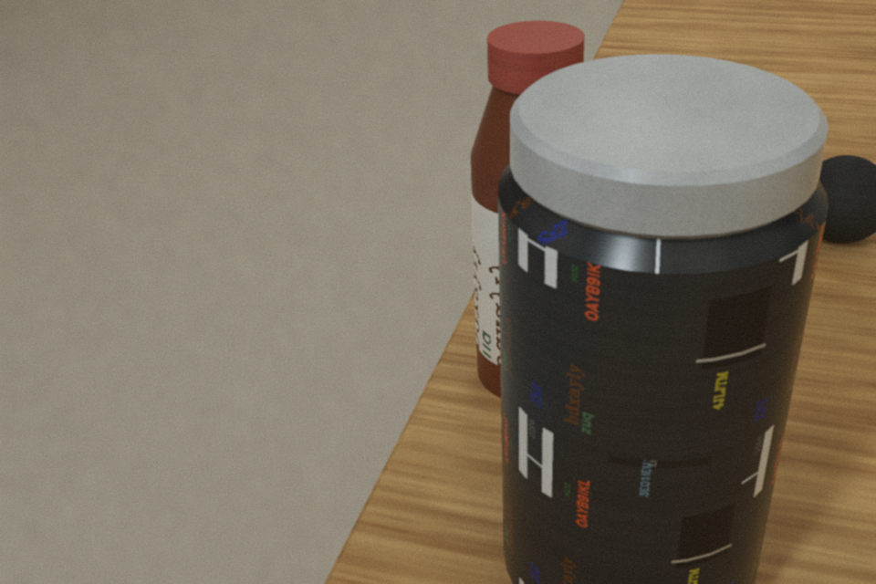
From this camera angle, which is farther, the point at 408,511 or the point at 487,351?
the point at 487,351

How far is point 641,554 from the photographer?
0.787ft

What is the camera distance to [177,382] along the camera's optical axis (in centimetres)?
163.8

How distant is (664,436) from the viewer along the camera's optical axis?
0.717ft

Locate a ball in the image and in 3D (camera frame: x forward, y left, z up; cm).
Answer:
(849, 198), at (41.4, -17.3, 3.9)

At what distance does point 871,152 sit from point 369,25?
9.082 feet

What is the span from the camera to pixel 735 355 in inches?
8.20

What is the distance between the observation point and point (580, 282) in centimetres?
20.4

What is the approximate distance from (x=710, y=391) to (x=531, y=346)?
4.0 cm

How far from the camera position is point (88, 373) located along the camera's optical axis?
167.0 centimetres

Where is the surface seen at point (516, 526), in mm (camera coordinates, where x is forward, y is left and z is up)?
(266, -21, -63)

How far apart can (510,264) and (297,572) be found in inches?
45.22

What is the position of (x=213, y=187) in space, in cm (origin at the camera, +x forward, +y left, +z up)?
(223.0, 50.8, 23.7)

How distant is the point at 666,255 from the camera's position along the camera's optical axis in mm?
196

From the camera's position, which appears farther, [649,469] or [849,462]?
[849,462]

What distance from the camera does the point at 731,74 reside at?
22.7 centimetres

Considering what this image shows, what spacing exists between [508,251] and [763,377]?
6.2 cm

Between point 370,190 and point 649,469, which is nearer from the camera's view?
point 649,469
